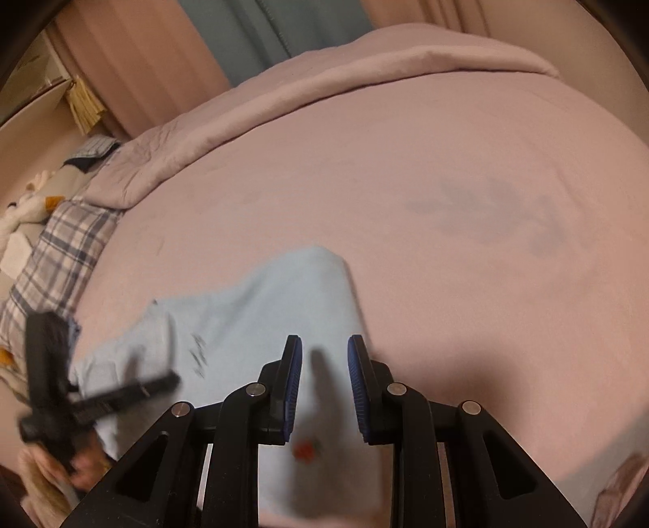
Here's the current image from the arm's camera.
[request] Work out whether the spot at pixel x=160, y=204 or the spot at pixel x=453, y=355 is the more distant one.
[reply] the spot at pixel x=160, y=204
[request] The spot at pixel x=531, y=272 is how far from the camera?
[reply] roughly 13.3 cm
[request] What distance separates the spot at pixel x=204, y=221 from the camera?
[reply] roughly 35.0 cm
